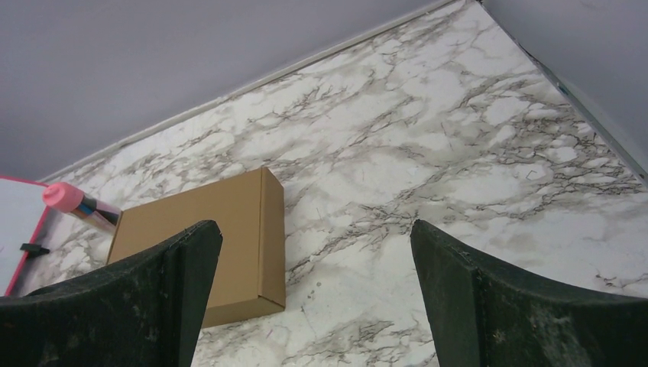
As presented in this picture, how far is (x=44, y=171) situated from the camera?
810 millimetres

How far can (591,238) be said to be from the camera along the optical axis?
0.337m

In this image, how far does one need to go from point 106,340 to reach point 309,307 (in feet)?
1.150

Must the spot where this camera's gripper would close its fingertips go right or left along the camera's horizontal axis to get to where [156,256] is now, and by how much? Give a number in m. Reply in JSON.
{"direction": "left", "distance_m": 0.045}

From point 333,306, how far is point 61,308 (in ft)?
1.178

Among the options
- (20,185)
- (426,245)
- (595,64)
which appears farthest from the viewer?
(20,185)

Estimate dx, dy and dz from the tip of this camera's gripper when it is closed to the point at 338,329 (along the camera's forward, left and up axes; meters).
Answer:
(0.229, -0.019, -0.145)

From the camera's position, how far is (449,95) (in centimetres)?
49.4

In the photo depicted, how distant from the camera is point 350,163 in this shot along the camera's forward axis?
1.621ft

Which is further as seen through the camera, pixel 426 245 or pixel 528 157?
pixel 528 157

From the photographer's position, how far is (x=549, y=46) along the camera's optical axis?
1.530 ft

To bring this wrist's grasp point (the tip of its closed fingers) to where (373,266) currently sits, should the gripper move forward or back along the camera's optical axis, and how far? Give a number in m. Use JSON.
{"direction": "forward", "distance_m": 0.253}

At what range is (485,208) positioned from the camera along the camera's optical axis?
0.391 meters

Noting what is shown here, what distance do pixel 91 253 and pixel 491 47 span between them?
2.517 ft

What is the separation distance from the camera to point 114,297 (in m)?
0.076

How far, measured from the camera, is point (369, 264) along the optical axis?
15.94 inches

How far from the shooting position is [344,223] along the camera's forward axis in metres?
0.446

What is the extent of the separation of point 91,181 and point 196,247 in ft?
2.481

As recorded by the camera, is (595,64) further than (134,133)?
No

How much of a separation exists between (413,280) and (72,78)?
0.710m

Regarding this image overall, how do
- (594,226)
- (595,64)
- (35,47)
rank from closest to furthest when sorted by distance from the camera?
1. (594,226)
2. (595,64)
3. (35,47)

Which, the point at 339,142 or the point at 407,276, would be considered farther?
the point at 339,142

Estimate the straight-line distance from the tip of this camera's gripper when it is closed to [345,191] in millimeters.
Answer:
325

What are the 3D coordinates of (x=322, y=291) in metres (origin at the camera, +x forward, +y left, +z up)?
(0.408, 0.004, -0.130)

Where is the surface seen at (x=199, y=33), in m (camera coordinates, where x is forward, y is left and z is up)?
(0.603, 0.233, 0.279)

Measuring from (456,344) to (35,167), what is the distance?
1020 mm

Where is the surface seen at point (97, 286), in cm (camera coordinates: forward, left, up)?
(7.5, 5.3, -2.3)
